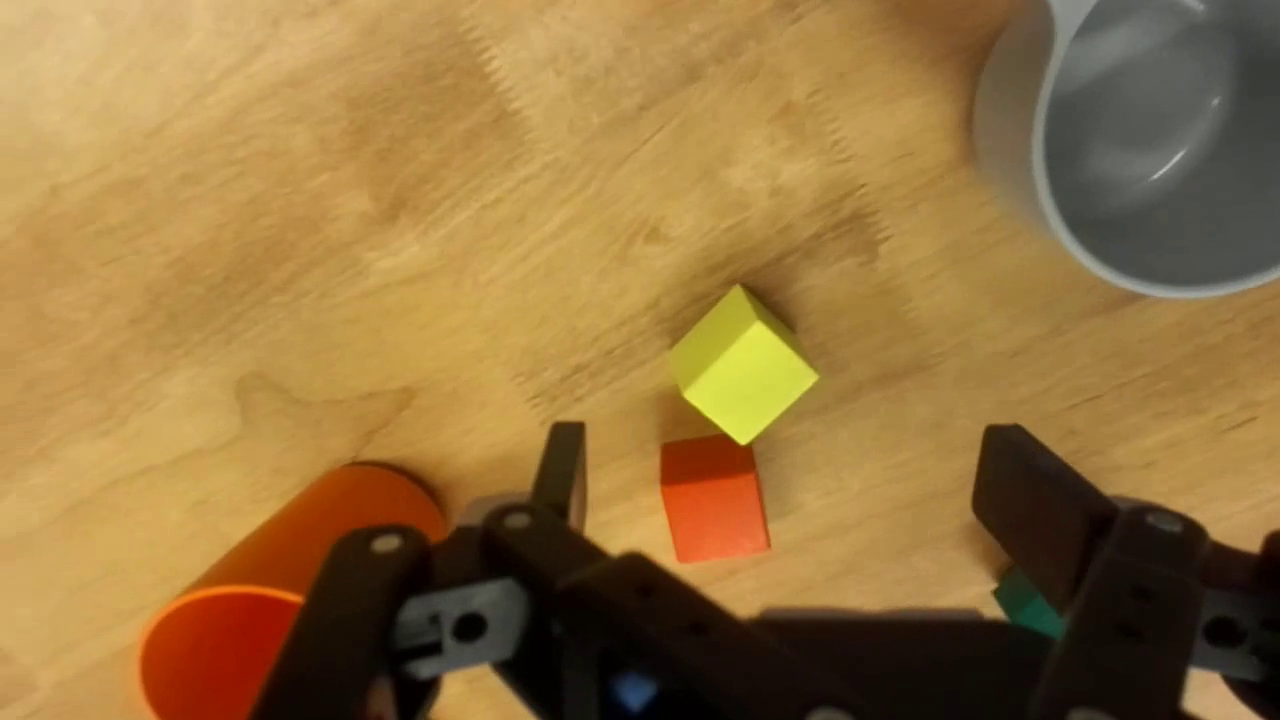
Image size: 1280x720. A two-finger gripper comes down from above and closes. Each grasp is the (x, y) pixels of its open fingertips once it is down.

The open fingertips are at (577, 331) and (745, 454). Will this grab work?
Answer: No

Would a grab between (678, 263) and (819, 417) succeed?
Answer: Yes

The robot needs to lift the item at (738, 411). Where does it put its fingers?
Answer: [[621, 378], [859, 310]]

